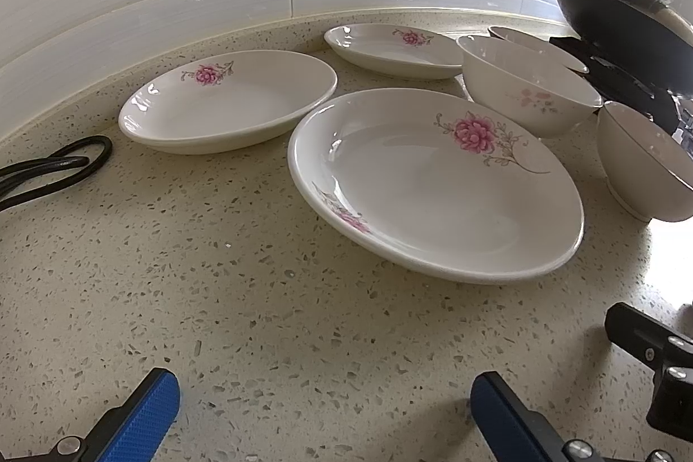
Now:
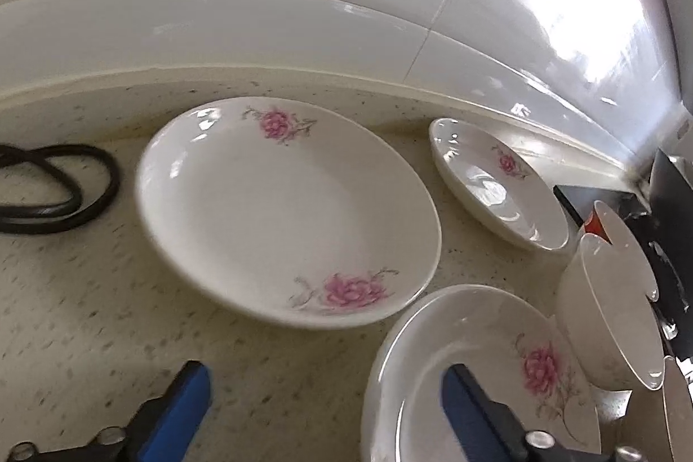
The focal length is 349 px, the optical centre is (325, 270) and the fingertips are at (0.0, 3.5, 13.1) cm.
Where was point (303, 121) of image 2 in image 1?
[224, 65]
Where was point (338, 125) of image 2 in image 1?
[249, 56]
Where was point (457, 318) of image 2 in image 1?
[365, 114]
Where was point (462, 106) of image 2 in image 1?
[350, 14]
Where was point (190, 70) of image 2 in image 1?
[136, 66]
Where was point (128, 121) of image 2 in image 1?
[105, 115]
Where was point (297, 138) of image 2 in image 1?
[225, 77]
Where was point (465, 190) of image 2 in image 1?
[369, 59]
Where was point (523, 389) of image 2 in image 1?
[464, 151]
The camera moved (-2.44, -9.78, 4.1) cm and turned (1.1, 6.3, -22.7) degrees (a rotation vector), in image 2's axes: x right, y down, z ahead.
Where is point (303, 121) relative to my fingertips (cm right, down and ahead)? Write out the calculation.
Same point in image 1: (224, 65)
Lens distortion: too large to triangulate
Estimated depth ≈ 19.8 cm
Right of the camera ≈ -1.3 cm
Down from the camera ≈ -9.1 cm
From the fingertips = (right, down, depth) − fingertips = (-1.3, -9.1, 19.8) − (0.0, 3.5, 13.1) = (-1.3, -12.6, 6.7) cm
If I closed now, would that point be between the fingertips? no
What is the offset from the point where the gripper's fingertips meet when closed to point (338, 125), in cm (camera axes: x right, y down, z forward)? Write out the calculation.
Same point in image 1: (249, 56)
Lens distortion: too large to triangulate
Estimated depth ≈ 20.0 cm
Right of the camera ≈ 0.8 cm
Down from the camera ≈ -8.9 cm
From the fingertips = (right, down, depth) − fingertips = (0.8, -8.9, 20.0) − (0.0, 3.5, 13.1) = (0.8, -12.4, 6.9) cm
If I closed now, would that point be between the fingertips? no
